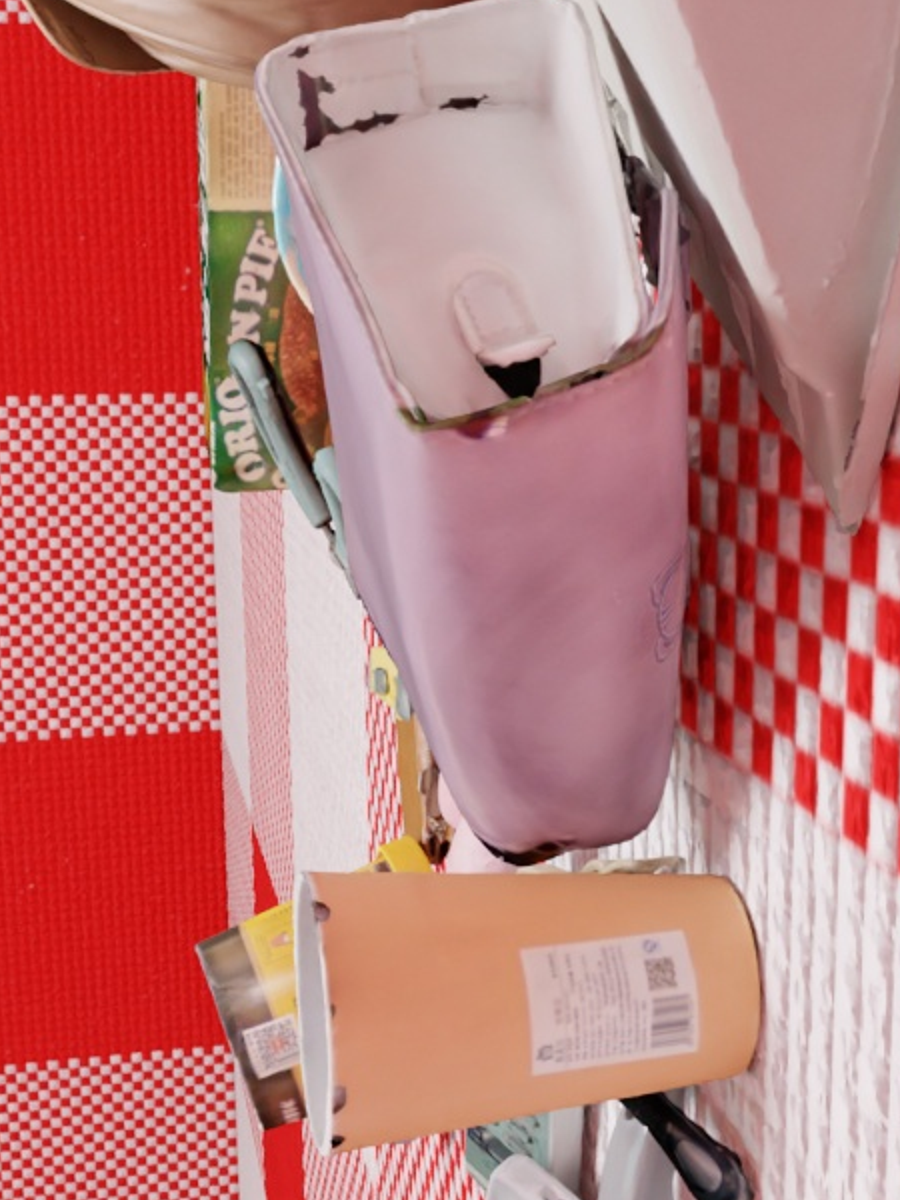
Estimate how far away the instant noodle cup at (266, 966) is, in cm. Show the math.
Edges: (208, 984), (432, 865)
Actual span ≈ 12.0 cm
Apparent span = √((432 - 208)² + (984 - 865)²) = 254 px
Focal length ≈ 1840 px
Depth = focal length × actual span / apparent span = 1840 × 12.0 / 254 = 86.9 cm
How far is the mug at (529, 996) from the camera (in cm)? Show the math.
Edges: (300, 1014), (762, 993)
Actual span ≈ 13.1 cm
Apparent span = √((762 - 300)² + (1014 - 993)²) = 462 px
Depth = focal length × actual span / apparent span = 1840 × 13.1 / 462 = 52.2 cm
